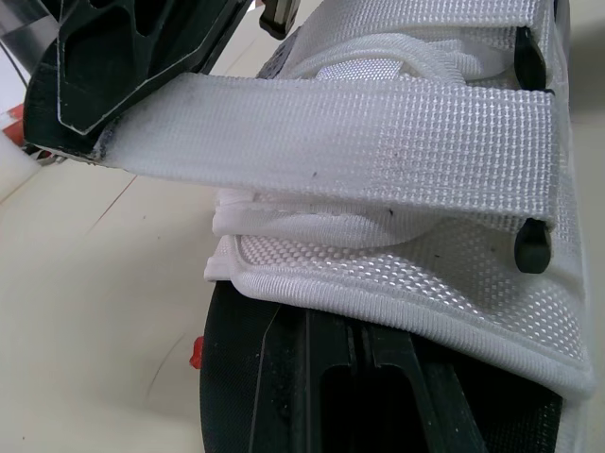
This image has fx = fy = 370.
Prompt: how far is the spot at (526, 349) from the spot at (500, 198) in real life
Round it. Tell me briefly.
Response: They're about 3 cm apart.

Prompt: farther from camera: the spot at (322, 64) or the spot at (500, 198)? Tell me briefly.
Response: The spot at (322, 64).

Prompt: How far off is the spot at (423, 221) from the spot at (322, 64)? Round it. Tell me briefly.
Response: Roughly 4 cm in a straight line.

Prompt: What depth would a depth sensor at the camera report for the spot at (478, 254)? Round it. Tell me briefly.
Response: I'd estimate 7 cm.

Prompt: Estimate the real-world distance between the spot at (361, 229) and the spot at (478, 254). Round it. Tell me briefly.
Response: Somewhere around 2 cm.

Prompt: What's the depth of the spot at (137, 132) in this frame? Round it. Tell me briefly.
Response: About 7 cm.

